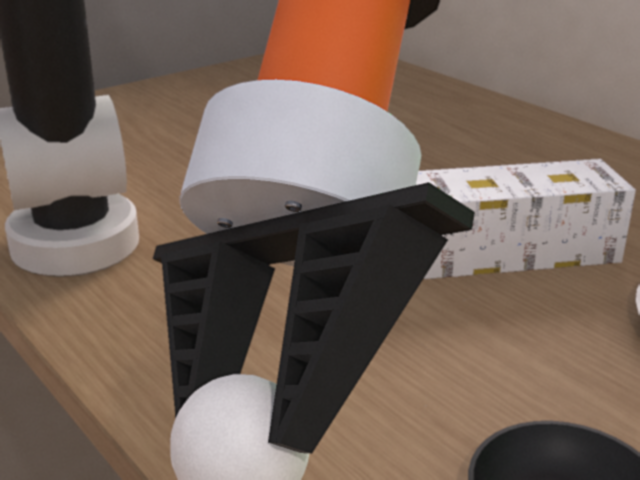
[INFO] the spot at (630, 96) depth estimate (cm): 106
[INFO] true distance the box at (534, 217) to the ball at (231, 434) (cm): 54
[INFO] the ball at (231, 434) distance from viewpoint (cm): 23
[INFO] the spot at (433, 67) vs the box at (534, 217) nearer: box at (534, 217)
[INFO] point-to-point distance the spot at (634, 461)–the spot at (226, 367) (cm): 34
[INFO] farther from lens, the spot at (634, 461) or the spot at (209, 407): spot at (634, 461)
[INFO] range the spot at (132, 194) to the spot at (433, 67) (cm): 59
